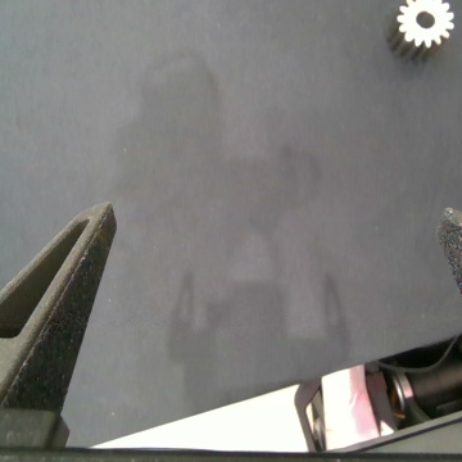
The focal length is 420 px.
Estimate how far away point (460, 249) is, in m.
0.11
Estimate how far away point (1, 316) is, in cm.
8.1
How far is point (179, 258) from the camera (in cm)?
32.5
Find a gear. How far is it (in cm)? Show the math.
Location: (424, 25)
Endpoints: (395, 28), (452, 28)
Span in the image = 452 − 395 = 57 px
Actual span ≈ 4.3 cm
Distance from the camera = focal length × actual span / span in the image = 420 × 4.3 / 57 = 31.7 cm
